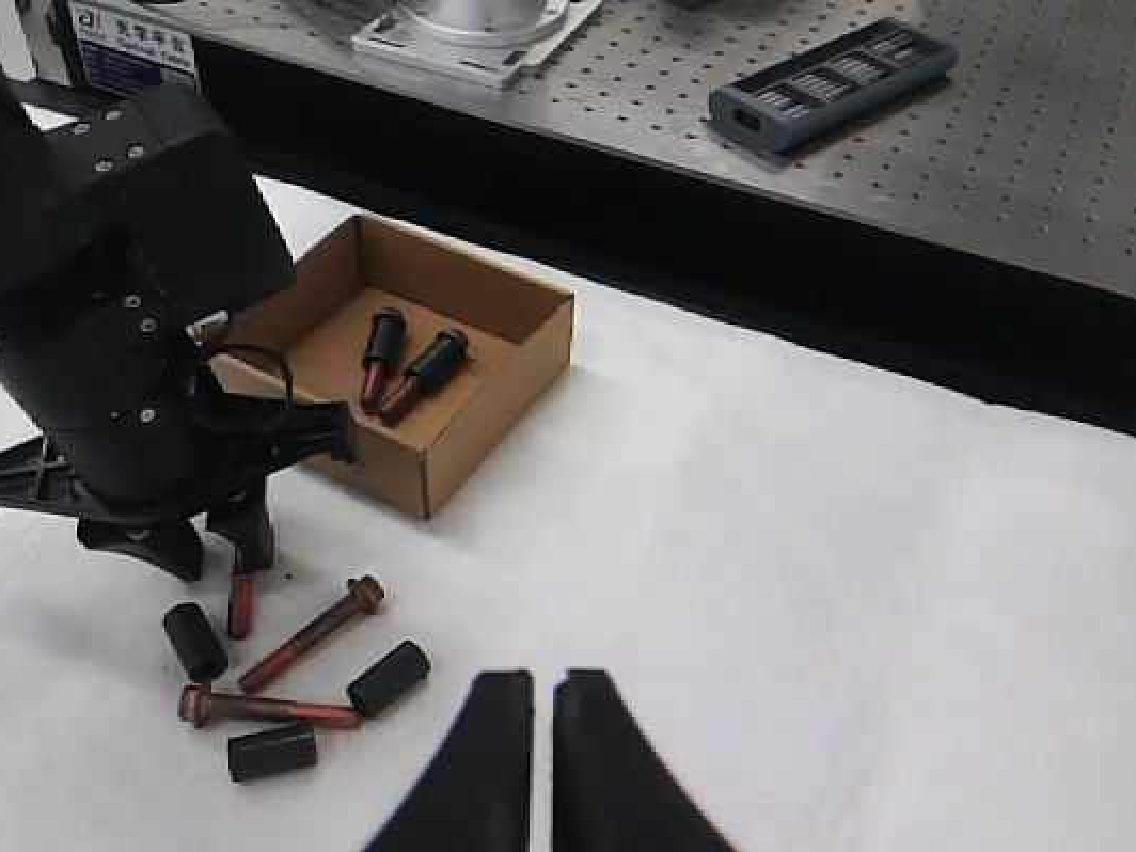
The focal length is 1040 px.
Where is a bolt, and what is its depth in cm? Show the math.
Location: (361, 598)
Endpoints: (254, 693), (377, 583)
Size in pixels = sqrt((377 - 254)^2 + (693 - 583)^2) = 165 px
True size: about 7.0 cm
Depth = focal length * true size / size in pixels = 1040 * 7.0 / 165 = 44.1 cm
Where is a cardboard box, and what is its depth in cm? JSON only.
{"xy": [372, 265], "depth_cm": 63.2}
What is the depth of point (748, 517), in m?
0.526
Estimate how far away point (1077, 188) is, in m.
0.645
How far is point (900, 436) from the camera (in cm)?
56.7
